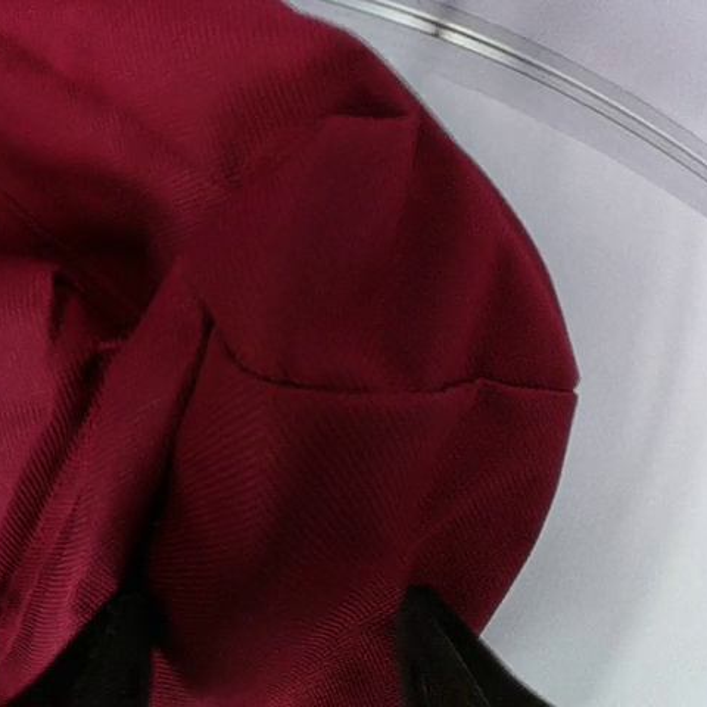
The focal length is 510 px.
Fingertips: closer than 2 inches to the bag at pixel x=56, y=335? Write 1 for yes and 0 for no.
0
